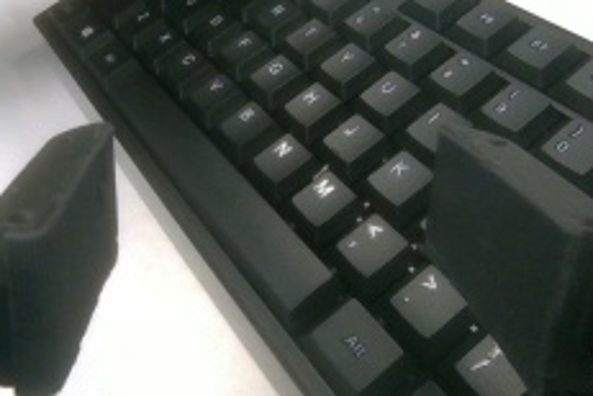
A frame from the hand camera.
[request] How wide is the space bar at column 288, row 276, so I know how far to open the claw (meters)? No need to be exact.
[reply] Looks like 0.02 m.
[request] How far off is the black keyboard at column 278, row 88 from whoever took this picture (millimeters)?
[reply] Approximately 182 mm.
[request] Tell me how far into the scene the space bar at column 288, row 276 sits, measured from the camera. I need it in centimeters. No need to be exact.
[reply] Close to 14 cm.
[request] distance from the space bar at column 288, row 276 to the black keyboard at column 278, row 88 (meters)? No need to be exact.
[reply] 0.06 m
